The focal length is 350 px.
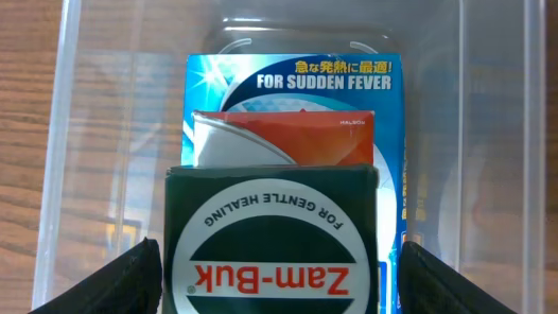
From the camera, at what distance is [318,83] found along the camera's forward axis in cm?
15.8

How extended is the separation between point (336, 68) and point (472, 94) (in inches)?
3.27

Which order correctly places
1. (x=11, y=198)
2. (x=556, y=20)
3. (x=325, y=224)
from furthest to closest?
1. (x=11, y=198)
2. (x=556, y=20)
3. (x=325, y=224)

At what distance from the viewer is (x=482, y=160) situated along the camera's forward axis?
0.601 ft

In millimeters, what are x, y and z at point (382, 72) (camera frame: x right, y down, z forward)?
(47, -39, 156)

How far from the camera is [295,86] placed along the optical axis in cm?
15.9

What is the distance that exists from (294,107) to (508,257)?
5.44 inches

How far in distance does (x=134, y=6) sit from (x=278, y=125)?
13.9cm

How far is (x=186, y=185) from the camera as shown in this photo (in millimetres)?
92

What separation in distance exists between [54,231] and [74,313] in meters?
0.171

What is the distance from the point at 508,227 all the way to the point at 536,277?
2.9 centimetres

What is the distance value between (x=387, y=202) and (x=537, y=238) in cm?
9.3

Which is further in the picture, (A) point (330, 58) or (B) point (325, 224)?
(A) point (330, 58)

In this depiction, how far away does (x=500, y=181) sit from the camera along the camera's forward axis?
0.598ft

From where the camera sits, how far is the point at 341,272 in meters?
0.089

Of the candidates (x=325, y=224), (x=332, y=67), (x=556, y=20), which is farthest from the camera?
(x=556, y=20)

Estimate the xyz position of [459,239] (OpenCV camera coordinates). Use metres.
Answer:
(0.096, 0.044, 0.183)

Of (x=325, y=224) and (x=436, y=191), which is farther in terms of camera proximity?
(x=436, y=191)

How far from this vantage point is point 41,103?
7.98 inches

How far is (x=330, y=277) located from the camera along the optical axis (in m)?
0.089

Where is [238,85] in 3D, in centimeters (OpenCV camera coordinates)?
(-1.9, -3.4, 16.0)

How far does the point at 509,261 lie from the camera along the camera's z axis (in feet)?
0.594

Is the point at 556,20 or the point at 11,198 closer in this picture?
the point at 556,20
